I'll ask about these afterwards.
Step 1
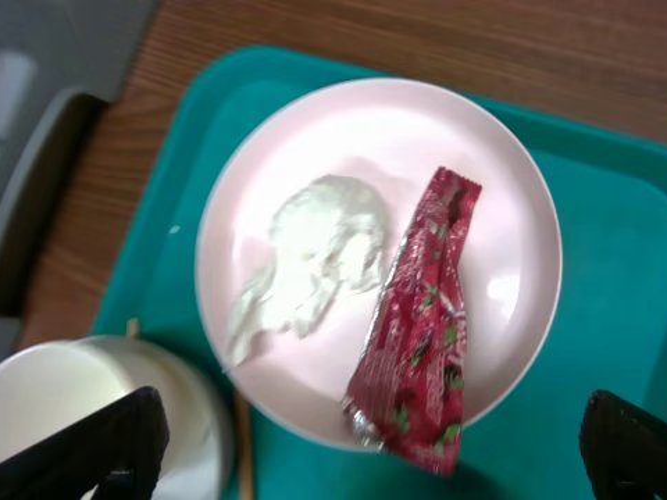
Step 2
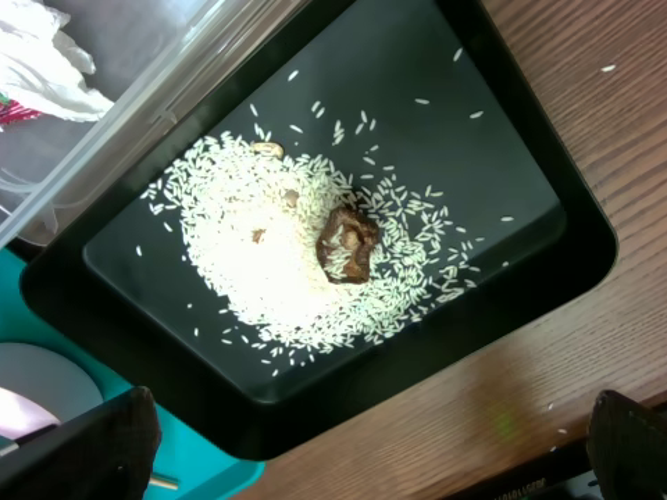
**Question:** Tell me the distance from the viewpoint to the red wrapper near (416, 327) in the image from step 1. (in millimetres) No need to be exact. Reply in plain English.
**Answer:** I'd say 208 mm.

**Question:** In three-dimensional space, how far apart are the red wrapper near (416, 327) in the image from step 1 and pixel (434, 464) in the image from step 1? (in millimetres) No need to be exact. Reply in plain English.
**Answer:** I'd say 59 mm.

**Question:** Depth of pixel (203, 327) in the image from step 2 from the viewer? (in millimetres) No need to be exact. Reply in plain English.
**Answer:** About 303 mm from the camera.

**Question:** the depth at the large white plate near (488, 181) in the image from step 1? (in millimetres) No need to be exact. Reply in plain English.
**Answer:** It's 217 mm away.

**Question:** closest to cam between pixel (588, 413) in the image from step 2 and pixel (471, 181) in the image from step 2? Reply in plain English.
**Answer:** I'd say pixel (471, 181) in the image from step 2.

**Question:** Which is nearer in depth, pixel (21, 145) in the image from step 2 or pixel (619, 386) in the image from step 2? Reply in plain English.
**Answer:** I'd say pixel (21, 145) in the image from step 2.

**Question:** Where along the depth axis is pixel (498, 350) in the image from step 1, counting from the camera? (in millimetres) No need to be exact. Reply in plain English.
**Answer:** Roughly 209 mm.

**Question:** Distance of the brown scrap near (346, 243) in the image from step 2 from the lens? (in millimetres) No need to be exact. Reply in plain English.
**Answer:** Around 239 mm.

